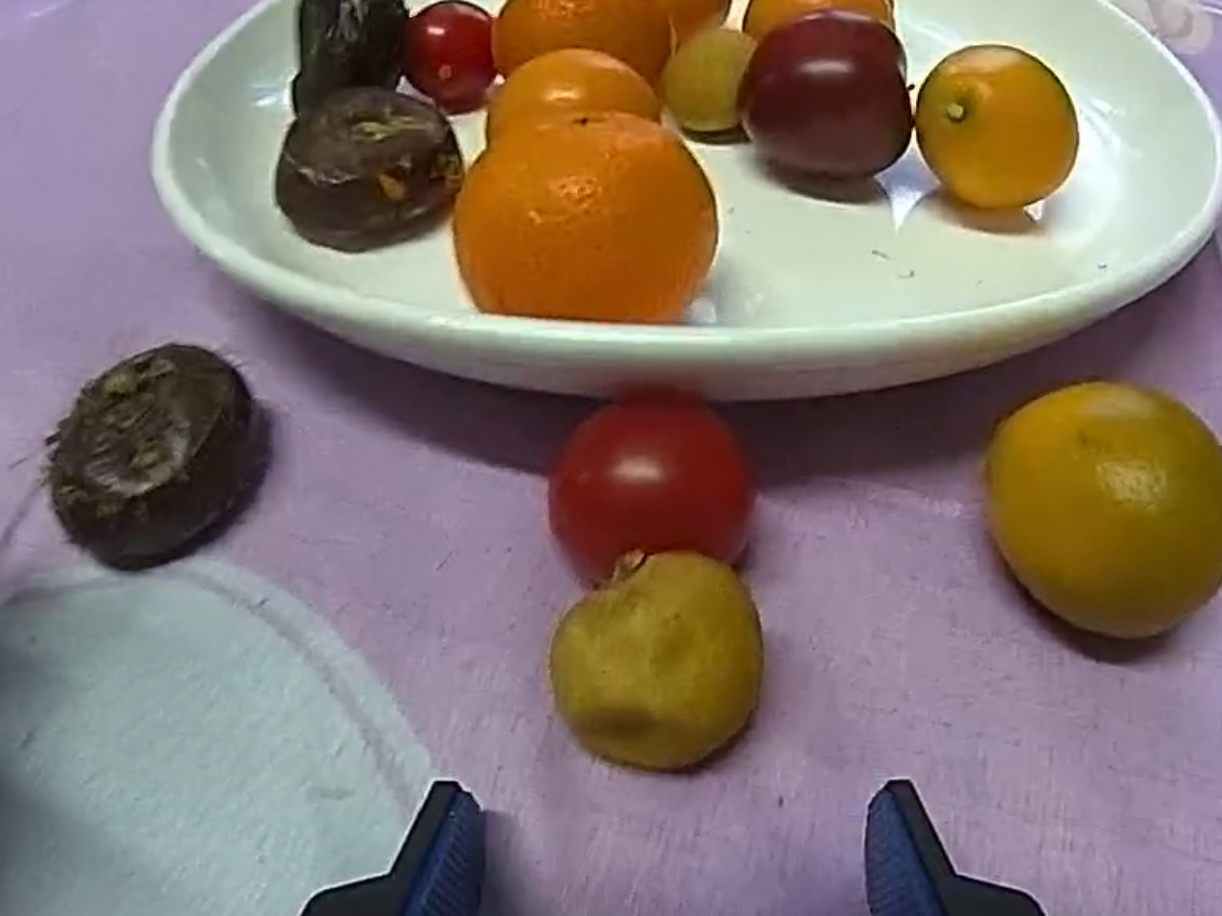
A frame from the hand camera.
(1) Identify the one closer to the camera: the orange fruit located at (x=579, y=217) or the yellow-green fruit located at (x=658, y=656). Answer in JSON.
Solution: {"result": "yellow-green fruit"}
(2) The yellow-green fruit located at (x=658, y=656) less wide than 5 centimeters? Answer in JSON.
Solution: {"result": true}
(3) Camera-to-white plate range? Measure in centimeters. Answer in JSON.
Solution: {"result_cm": 18.3}
